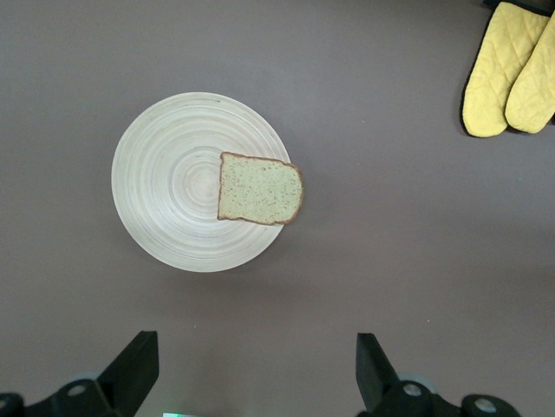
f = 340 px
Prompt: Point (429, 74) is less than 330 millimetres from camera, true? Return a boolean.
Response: false

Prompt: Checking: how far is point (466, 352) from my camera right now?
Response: 68.2 centimetres

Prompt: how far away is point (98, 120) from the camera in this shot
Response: 56.5 centimetres

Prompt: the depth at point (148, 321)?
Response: 62.6 centimetres

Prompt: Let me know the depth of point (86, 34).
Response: 54.1 centimetres

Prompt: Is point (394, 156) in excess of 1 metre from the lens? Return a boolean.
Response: false

